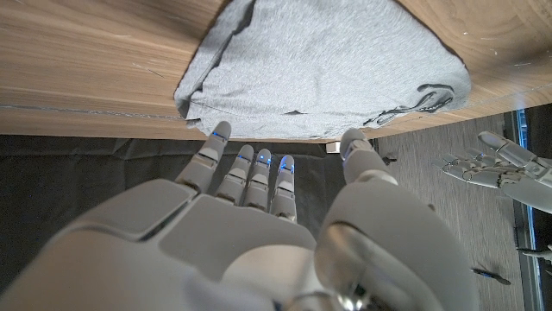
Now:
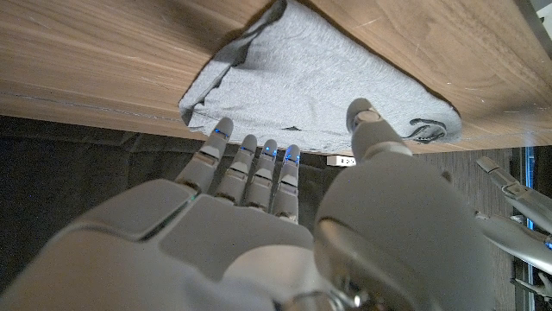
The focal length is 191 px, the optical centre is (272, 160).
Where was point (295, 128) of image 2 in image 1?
[297, 112]
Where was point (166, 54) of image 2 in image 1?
[160, 27]
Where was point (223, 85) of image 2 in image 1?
[224, 62]
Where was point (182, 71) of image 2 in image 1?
[178, 49]
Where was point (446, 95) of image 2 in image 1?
[459, 50]
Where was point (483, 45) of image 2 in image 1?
out of view
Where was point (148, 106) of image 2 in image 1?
[141, 103]
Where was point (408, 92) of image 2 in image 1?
[423, 46]
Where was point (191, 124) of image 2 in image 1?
[189, 116]
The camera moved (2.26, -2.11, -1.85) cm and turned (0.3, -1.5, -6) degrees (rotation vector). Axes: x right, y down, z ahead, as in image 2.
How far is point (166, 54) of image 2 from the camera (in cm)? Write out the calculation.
In image 1: (160, 27)
Lens distortion: small, but non-square pixels can throw off triangulation
Depth ≈ 19.8 cm
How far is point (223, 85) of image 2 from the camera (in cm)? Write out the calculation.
In image 1: (224, 62)
Lens distortion: small, but non-square pixels can throw off triangulation
Depth ≈ 24.1 cm
